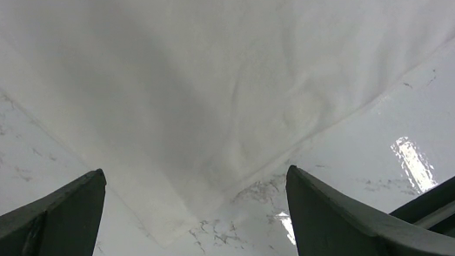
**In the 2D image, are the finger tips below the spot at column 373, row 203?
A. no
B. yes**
A.

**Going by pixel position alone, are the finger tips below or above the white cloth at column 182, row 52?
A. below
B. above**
A.

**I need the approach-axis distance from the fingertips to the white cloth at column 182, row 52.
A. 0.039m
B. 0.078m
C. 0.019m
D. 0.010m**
B.

